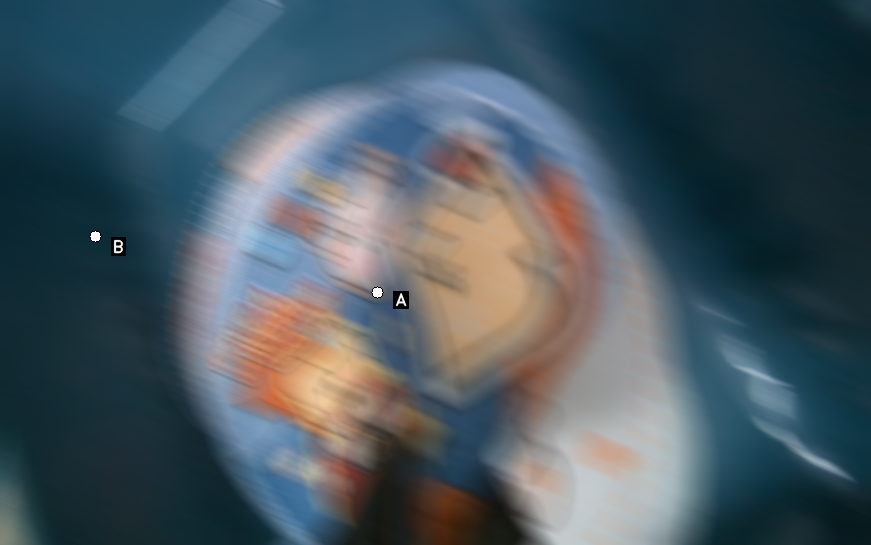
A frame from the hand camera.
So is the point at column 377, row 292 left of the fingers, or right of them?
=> left
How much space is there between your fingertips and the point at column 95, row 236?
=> about 182 mm
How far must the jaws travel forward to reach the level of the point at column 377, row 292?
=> about 34 mm
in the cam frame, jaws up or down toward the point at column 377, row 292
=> up
